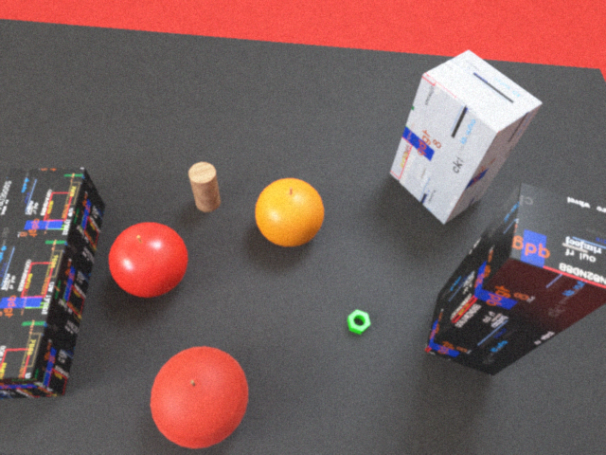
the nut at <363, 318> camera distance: 46.5 centimeters
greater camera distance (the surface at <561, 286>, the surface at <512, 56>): the surface at <512, 56>
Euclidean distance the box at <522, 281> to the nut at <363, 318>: 18.9 centimeters
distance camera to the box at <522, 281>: 30.7 centimeters
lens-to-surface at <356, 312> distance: 46.4 centimeters
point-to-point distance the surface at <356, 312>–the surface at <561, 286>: 20.8 centimeters
